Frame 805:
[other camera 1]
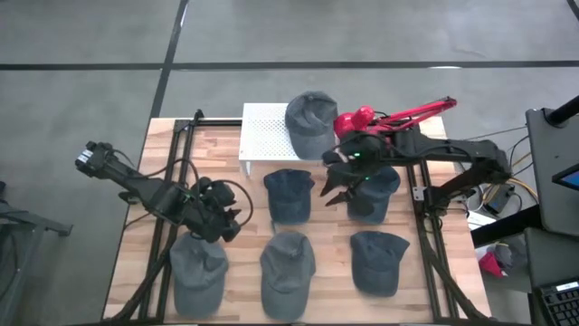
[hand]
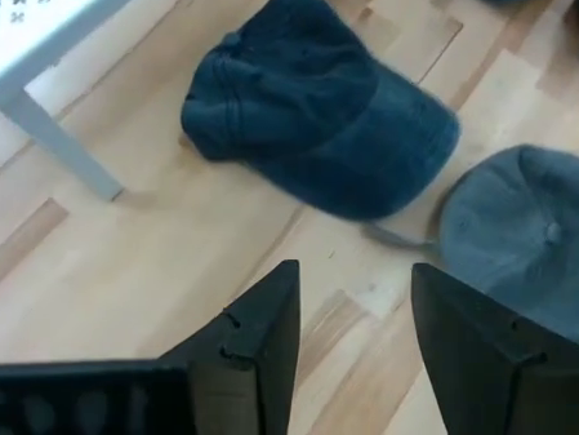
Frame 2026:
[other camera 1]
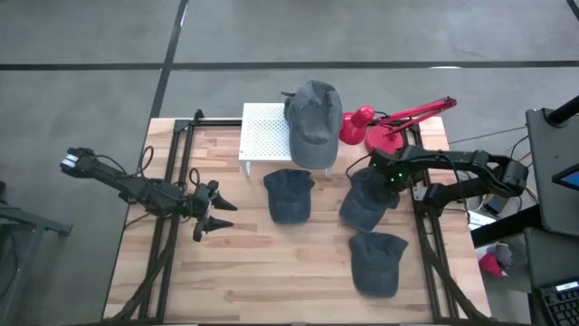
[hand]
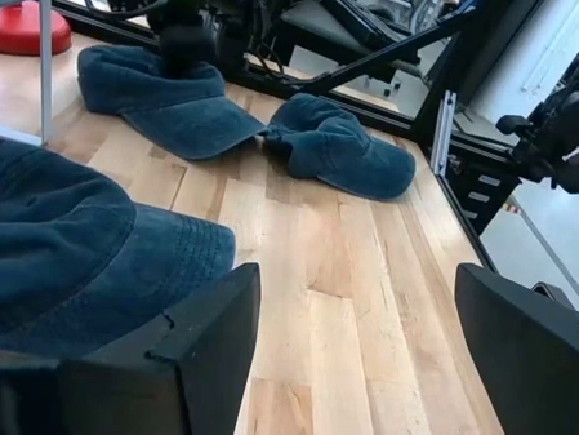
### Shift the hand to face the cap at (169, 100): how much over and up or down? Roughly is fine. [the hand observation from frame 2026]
left by 0.19m; up by 0.01m

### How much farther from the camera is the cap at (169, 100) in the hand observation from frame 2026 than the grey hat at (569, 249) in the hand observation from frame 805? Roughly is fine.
0.16m

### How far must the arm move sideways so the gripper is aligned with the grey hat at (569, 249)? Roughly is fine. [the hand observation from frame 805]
right by 0.18m

